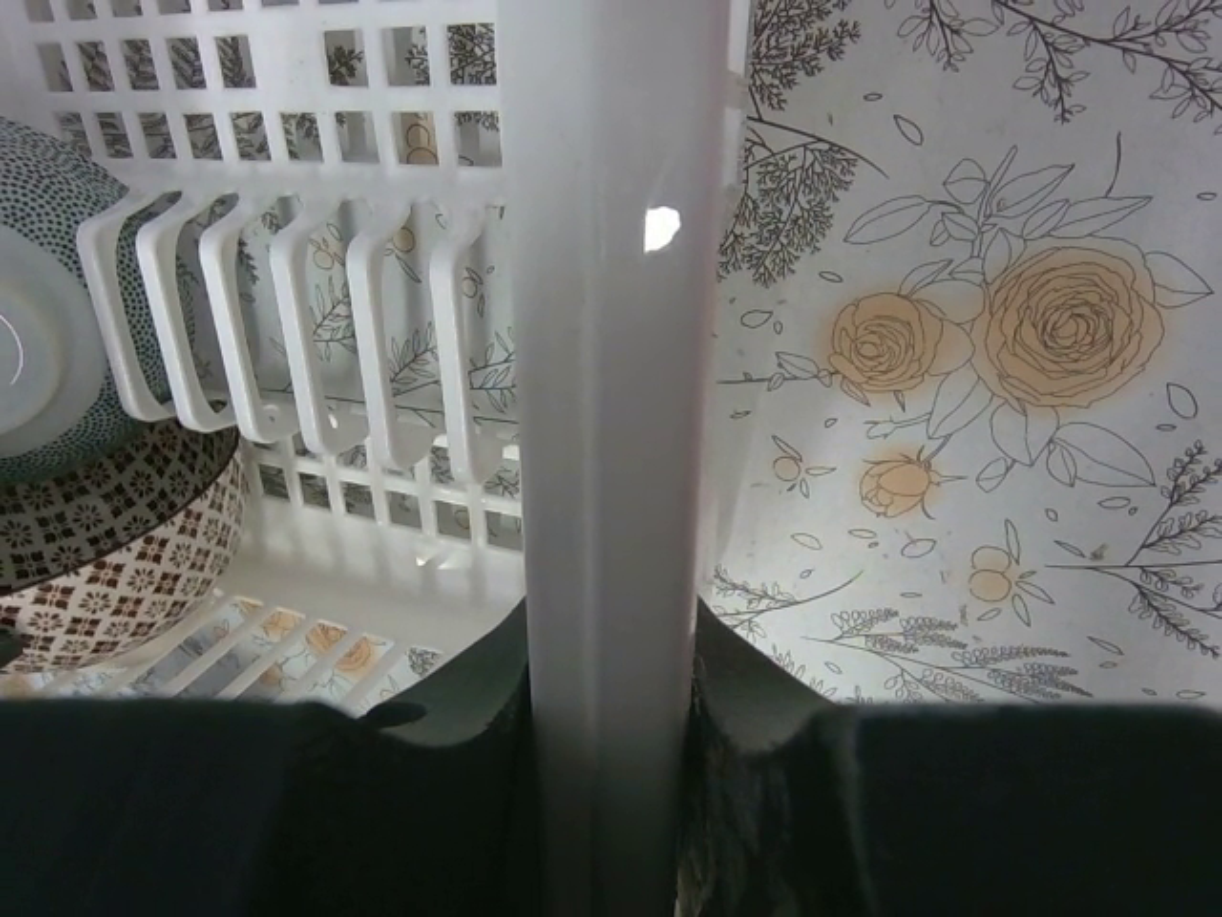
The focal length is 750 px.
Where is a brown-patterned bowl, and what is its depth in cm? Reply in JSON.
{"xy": [111, 545], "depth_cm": 20.9}
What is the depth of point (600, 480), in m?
0.071
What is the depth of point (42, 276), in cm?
20.5
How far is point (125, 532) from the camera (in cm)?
21.5
